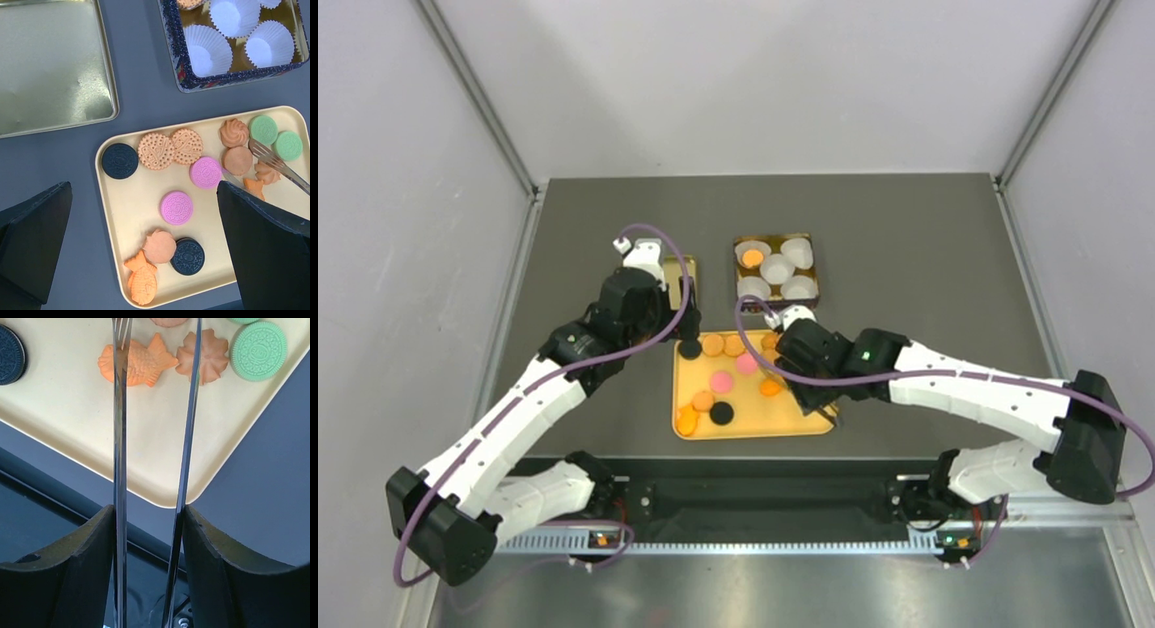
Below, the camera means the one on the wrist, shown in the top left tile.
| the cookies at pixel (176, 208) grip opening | 44 millimeters |
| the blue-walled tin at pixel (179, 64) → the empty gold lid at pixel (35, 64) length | 183 millimeters |
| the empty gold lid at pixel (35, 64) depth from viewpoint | 317 millimeters |
